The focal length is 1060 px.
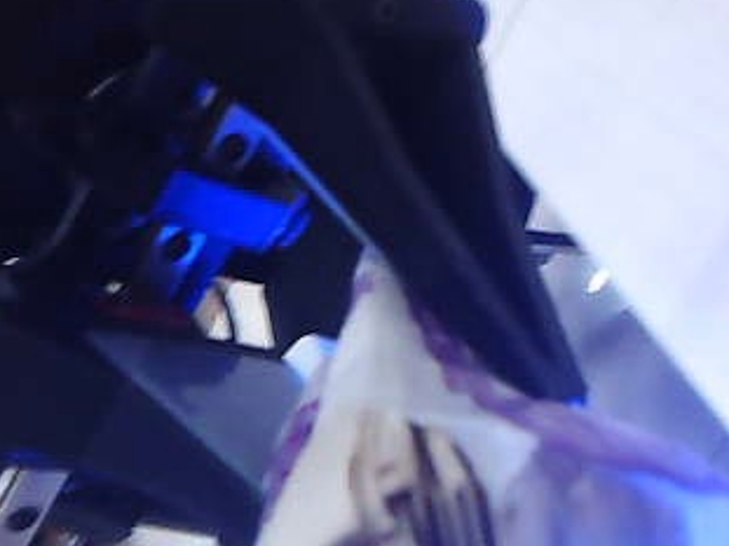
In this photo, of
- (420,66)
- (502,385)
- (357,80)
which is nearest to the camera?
(502,385)

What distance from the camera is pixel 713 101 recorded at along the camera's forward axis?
1.059 feet

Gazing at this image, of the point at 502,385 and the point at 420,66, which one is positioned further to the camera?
the point at 420,66

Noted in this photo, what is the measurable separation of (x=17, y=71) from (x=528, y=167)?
265 millimetres

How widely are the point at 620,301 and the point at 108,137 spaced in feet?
0.718

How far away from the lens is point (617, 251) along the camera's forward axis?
347 millimetres

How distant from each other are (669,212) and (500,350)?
0.221 metres

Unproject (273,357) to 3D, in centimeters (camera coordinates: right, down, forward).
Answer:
(-1.6, 1.4, 18.4)

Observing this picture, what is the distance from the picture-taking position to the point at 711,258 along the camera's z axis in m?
0.309

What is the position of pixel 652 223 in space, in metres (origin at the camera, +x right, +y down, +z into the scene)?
(0.091, -0.016, 0.335)

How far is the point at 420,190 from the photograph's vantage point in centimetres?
13.5

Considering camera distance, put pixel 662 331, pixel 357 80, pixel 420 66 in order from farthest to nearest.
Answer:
1. pixel 662 331
2. pixel 420 66
3. pixel 357 80

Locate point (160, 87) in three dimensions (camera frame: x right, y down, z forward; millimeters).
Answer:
(-32, -29, 167)

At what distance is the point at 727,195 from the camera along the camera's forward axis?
308 mm

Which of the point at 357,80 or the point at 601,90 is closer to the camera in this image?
the point at 357,80

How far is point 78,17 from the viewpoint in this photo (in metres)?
0.170

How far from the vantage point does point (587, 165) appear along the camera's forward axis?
14.70 inches

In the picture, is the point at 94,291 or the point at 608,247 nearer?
the point at 94,291

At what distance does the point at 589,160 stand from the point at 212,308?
0.205 m

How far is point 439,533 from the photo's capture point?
98 millimetres

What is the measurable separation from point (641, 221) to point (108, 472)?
222 mm

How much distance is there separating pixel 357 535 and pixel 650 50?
0.296 meters

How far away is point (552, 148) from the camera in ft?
1.299
